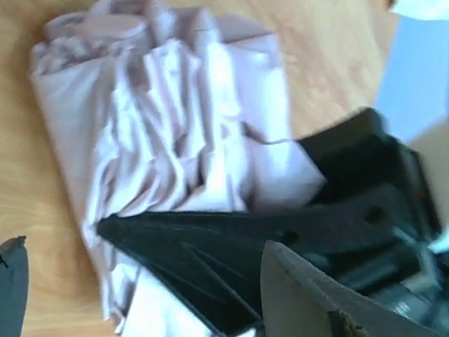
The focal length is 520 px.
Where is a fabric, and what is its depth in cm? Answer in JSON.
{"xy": [159, 124], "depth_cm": 19.8}
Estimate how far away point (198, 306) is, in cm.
23.0
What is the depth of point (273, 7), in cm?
38.2
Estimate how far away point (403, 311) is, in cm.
18.7
